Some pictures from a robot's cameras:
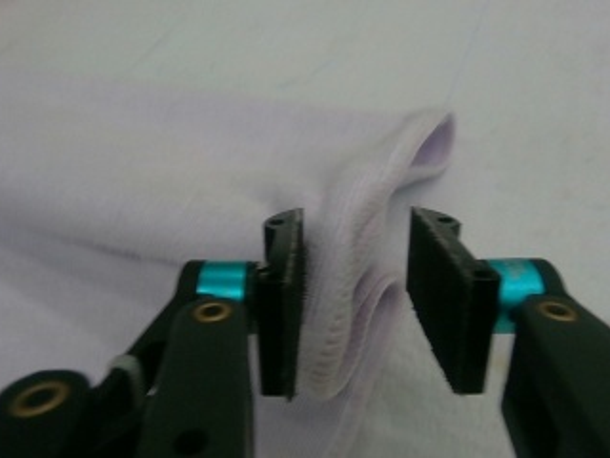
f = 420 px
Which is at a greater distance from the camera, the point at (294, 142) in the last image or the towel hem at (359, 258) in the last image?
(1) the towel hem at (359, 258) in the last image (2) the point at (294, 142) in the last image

(2) the point at (294, 142) in the last image

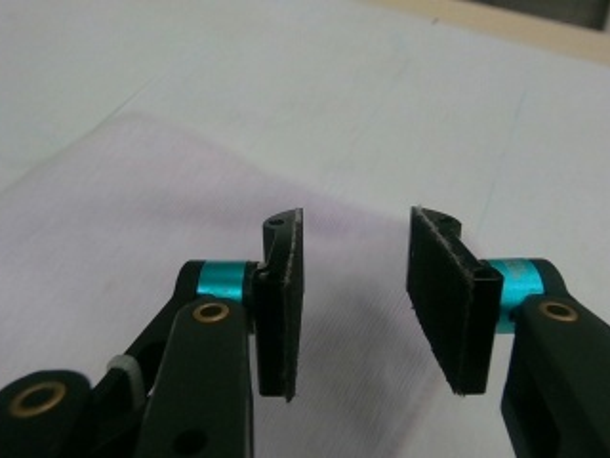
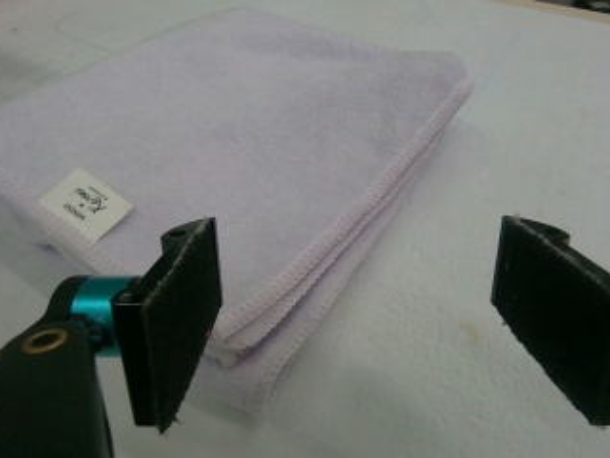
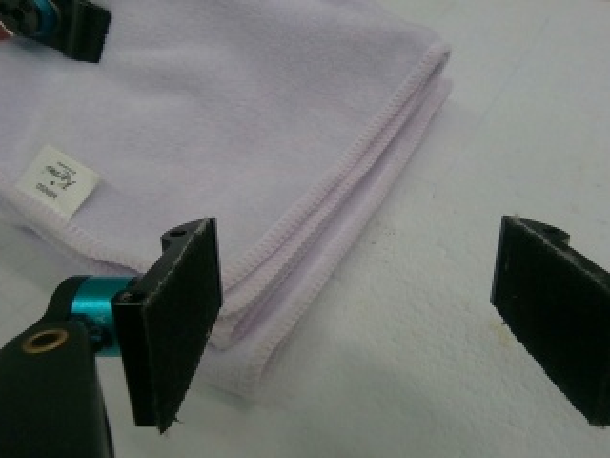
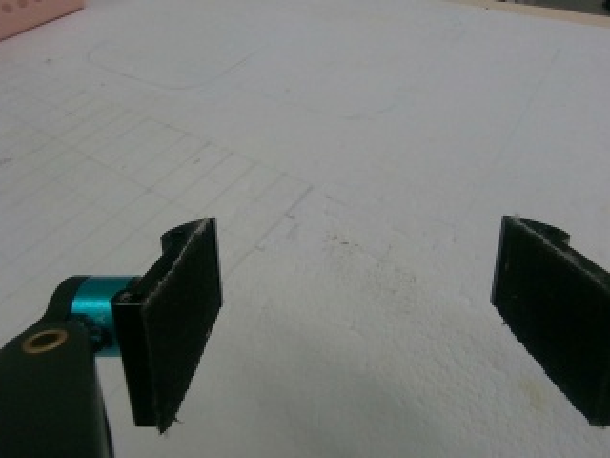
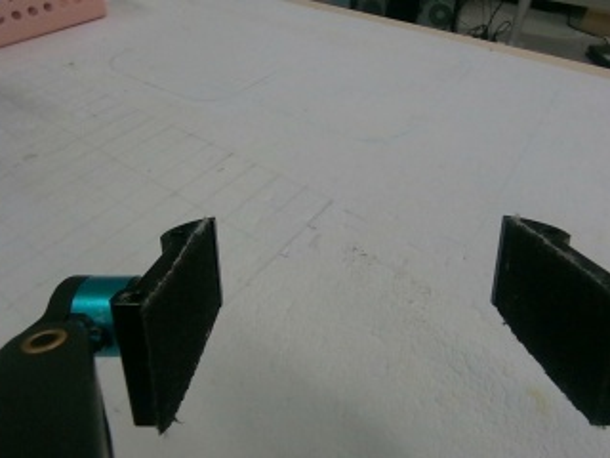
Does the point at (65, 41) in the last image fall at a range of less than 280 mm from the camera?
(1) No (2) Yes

(1) No

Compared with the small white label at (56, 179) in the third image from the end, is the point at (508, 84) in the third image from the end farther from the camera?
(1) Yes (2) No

(1) Yes

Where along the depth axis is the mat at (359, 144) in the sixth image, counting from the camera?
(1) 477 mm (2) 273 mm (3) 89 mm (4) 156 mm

(2) 273 mm

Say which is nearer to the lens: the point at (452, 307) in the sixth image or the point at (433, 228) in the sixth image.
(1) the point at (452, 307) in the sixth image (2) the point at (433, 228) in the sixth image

(1) the point at (452, 307) in the sixth image

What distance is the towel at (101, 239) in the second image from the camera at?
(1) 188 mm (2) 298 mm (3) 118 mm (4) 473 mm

(1) 188 mm

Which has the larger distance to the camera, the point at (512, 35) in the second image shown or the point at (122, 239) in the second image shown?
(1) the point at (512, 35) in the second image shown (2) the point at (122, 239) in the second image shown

(1) the point at (512, 35) in the second image shown

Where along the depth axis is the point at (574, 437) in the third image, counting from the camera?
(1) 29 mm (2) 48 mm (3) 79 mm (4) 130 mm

(4) 130 mm

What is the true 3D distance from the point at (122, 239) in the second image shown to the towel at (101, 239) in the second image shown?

10 mm

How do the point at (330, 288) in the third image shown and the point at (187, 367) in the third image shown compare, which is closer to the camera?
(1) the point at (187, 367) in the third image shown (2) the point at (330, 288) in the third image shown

(1) the point at (187, 367) in the third image shown

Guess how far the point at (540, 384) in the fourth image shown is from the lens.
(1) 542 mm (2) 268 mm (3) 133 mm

(3) 133 mm

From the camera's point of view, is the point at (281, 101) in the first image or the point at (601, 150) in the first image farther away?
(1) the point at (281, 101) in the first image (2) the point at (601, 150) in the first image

(1) the point at (281, 101) in the first image

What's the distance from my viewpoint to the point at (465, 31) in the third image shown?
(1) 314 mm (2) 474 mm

(1) 314 mm

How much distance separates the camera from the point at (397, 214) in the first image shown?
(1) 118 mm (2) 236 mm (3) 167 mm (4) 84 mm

(3) 167 mm

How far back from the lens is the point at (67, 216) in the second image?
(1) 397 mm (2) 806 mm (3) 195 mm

(3) 195 mm

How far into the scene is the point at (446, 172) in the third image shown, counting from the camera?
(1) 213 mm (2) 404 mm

(1) 213 mm

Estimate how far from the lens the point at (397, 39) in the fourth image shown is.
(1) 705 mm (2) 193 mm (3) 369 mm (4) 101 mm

(2) 193 mm

